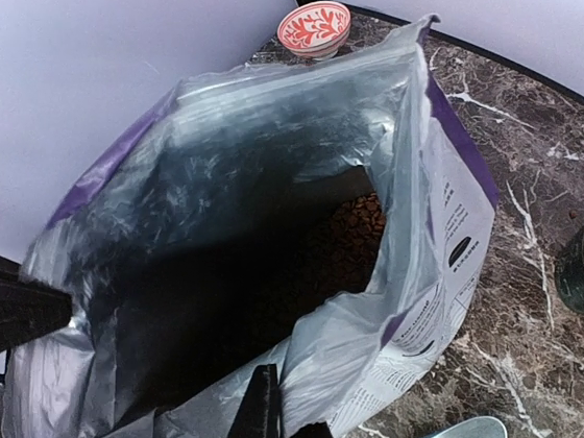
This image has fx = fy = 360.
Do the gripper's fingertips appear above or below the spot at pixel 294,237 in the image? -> Below.
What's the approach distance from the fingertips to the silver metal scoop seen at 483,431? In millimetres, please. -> ~52 millimetres.
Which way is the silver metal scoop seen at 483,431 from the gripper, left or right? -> Right.
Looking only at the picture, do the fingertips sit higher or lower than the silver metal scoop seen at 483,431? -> Higher.
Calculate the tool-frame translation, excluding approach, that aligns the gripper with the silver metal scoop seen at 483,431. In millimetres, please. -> Right 168 millimetres, down 179 millimetres.
